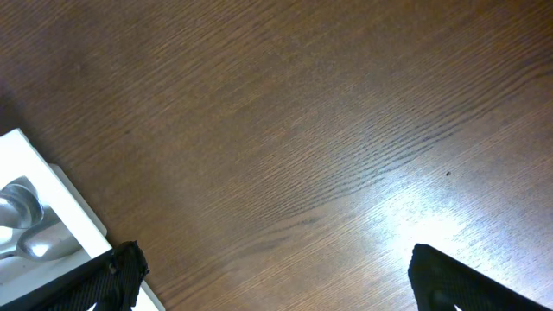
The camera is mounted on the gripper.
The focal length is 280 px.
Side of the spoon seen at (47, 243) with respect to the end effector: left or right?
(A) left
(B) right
(A) left
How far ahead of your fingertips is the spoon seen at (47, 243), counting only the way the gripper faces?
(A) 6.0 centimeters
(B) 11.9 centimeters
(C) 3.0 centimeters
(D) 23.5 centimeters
(B) 11.9 centimeters
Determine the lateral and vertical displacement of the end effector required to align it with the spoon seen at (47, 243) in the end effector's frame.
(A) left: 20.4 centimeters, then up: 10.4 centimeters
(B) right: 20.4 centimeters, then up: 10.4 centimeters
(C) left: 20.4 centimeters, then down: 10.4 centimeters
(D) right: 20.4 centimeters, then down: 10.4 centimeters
(C) left: 20.4 centimeters, then down: 10.4 centimeters
